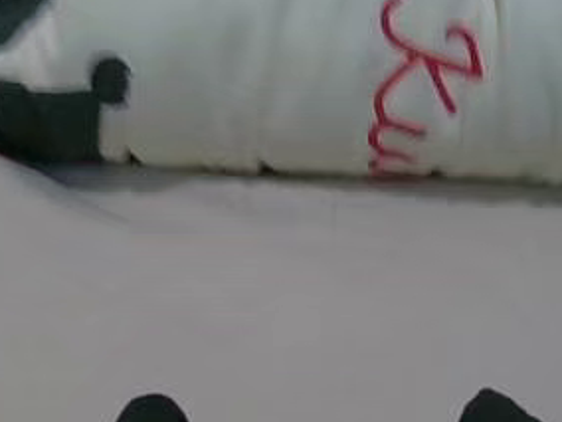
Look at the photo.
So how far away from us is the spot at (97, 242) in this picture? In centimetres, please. 31.0
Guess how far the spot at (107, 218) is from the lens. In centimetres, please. 32.0
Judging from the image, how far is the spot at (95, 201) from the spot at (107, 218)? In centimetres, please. 1.3
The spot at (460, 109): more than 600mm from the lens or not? no
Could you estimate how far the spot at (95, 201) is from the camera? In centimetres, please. 33.0
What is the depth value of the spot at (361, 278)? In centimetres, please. 29.1
